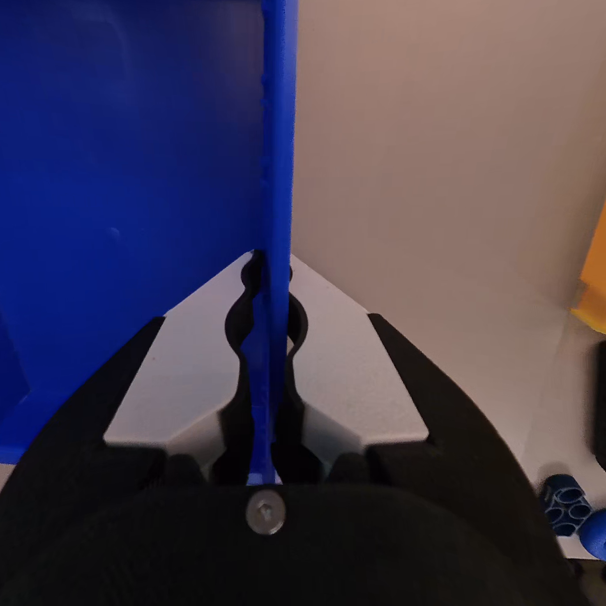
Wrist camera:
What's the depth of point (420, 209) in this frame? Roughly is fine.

7 in

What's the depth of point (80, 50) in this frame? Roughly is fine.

6 in

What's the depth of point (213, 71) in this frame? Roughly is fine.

6 in

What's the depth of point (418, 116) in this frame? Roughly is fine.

7 in

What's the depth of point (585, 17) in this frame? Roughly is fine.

6 in

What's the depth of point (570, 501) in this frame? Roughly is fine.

13 in

